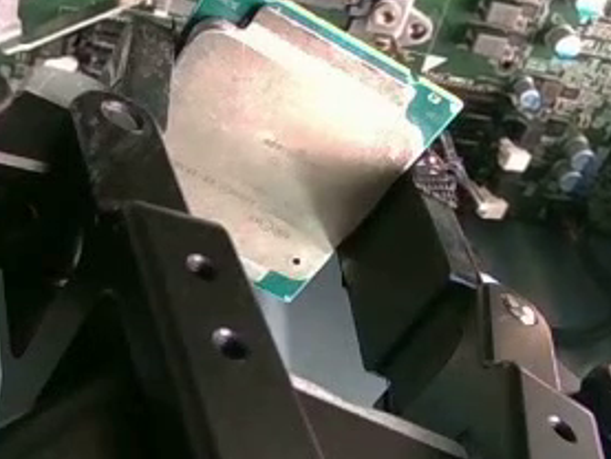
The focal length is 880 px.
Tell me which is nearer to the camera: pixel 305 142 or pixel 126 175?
pixel 126 175

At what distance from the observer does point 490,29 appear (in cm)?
27.2

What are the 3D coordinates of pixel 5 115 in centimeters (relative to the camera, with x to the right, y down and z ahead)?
(-3.8, -1.5, 10.8)

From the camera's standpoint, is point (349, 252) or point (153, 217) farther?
point (349, 252)

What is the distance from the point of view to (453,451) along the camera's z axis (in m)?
0.097

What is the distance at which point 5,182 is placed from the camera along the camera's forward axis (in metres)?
0.105

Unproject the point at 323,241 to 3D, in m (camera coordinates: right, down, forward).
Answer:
(0.003, 0.002, 0.153)

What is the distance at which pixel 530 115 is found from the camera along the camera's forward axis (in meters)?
0.289

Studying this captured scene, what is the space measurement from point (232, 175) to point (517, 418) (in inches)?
2.52

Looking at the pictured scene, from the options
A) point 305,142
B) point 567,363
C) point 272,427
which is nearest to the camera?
point 272,427

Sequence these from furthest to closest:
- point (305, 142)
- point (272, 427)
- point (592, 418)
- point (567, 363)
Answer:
point (567, 363)
point (305, 142)
point (592, 418)
point (272, 427)

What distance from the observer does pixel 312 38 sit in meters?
0.134

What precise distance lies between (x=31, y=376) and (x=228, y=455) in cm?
4.3

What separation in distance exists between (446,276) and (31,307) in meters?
0.057

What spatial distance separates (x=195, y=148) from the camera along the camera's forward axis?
0.140 metres

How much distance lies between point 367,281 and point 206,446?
77mm

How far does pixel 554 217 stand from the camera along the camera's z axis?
0.323m

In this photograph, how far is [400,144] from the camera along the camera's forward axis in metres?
0.140

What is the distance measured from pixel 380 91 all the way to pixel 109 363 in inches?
2.68

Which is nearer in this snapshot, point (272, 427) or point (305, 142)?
point (272, 427)

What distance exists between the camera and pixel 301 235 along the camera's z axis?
152mm

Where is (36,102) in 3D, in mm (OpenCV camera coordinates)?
(-36, -17, 115)
